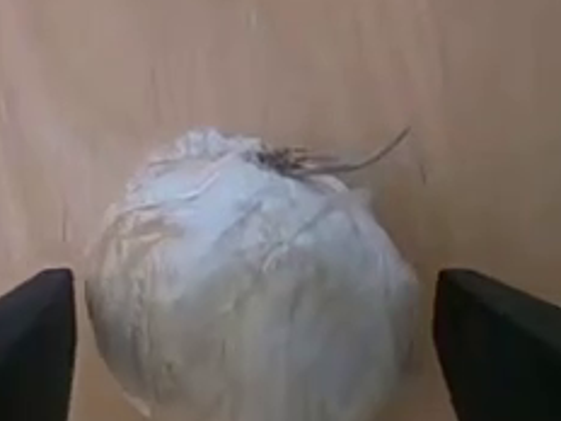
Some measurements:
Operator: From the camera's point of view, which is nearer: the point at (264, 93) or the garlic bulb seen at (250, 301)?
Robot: garlic bulb seen at (250, 301)
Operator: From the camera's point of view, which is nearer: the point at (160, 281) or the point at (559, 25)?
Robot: point at (160, 281)
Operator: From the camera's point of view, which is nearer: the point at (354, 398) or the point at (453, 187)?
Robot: point at (354, 398)
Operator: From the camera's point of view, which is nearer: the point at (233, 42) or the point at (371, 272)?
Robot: point at (371, 272)
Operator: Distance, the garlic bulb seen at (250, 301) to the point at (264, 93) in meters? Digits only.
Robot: 0.049
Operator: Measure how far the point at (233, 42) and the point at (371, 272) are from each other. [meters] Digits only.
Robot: 0.051
